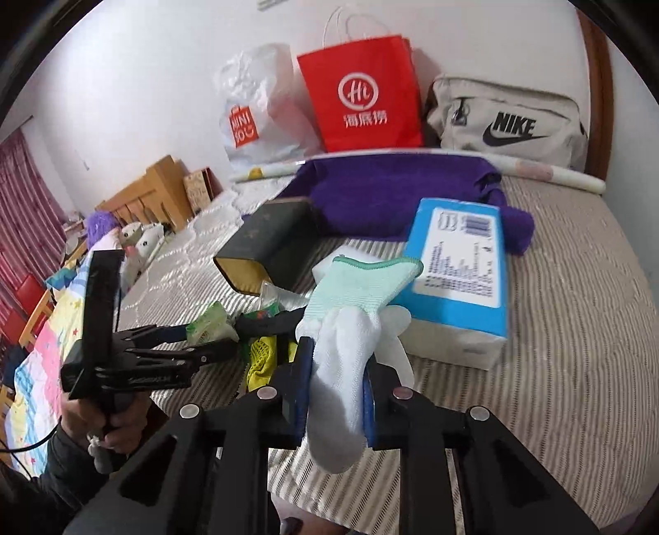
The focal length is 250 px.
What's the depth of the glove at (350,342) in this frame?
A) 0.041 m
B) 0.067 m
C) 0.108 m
C
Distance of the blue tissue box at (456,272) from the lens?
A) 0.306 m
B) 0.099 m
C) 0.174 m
C
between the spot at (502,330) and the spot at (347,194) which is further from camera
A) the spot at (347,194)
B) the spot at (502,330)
A
